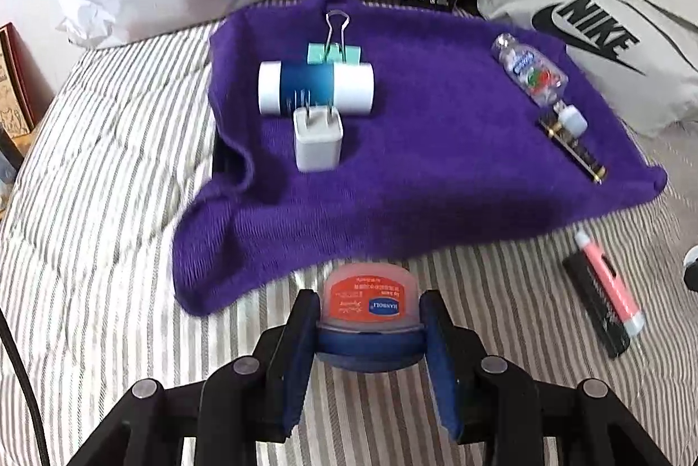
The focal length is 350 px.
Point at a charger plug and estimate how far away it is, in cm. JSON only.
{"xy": [318, 139], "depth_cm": 18.9}
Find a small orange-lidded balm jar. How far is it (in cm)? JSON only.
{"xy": [369, 310], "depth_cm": 10.6}
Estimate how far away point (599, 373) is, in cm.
16.9
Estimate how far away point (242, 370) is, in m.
0.074
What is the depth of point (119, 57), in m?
0.249
